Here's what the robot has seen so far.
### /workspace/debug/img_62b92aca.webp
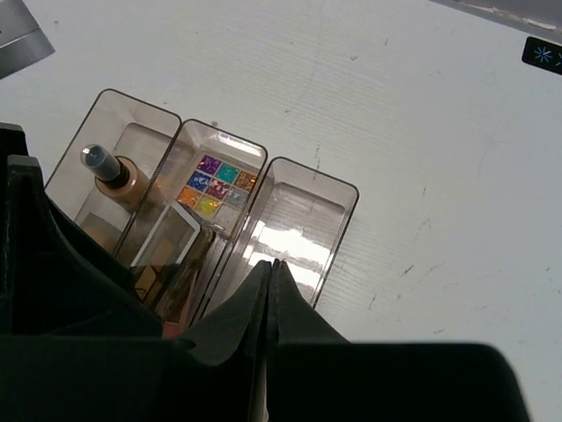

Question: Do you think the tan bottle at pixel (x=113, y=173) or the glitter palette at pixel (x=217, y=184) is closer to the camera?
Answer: The tan bottle

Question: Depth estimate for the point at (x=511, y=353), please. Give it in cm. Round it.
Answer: 35 cm

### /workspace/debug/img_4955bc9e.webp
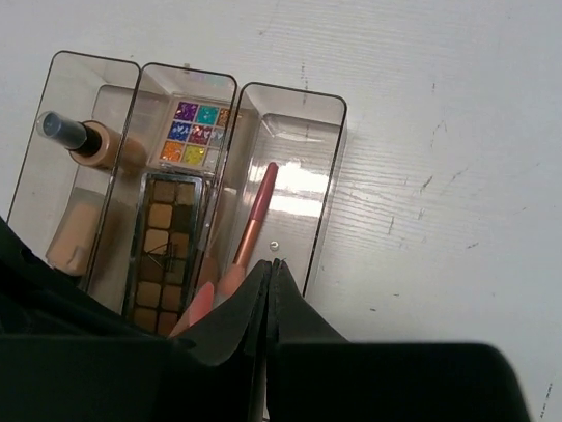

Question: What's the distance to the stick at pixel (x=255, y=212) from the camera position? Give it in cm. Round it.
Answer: 34 cm

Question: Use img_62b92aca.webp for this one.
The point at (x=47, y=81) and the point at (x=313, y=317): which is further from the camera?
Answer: The point at (x=47, y=81)

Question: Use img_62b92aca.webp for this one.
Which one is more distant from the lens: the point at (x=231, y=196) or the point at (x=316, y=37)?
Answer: The point at (x=316, y=37)

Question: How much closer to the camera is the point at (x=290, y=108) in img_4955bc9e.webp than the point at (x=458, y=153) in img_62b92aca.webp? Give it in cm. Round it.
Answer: 7 cm

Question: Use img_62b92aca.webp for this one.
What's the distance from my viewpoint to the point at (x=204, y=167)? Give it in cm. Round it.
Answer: 38 cm

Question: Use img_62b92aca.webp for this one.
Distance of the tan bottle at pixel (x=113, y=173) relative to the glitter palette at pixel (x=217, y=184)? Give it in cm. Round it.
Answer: 9 cm

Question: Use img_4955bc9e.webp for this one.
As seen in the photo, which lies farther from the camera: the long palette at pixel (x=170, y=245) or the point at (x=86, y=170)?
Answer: The point at (x=86, y=170)

